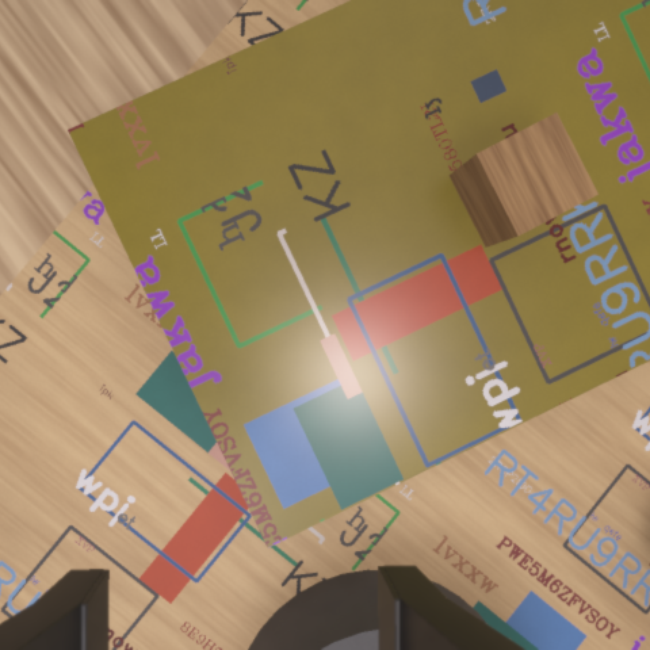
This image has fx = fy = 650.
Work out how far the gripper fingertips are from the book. Approx. 13.6 centimeters
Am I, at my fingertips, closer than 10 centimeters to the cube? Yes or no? No
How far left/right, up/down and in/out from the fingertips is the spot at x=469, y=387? Right 8.0 centimeters; up 4.3 centimeters; forward 8.6 centimeters
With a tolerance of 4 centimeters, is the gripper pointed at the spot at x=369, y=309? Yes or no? No
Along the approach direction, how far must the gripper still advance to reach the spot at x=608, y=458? Approx. 10.1 centimeters
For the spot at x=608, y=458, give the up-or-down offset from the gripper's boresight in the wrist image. Up 1.4 centimeters
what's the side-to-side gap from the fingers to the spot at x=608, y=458 Right 13.9 centimeters
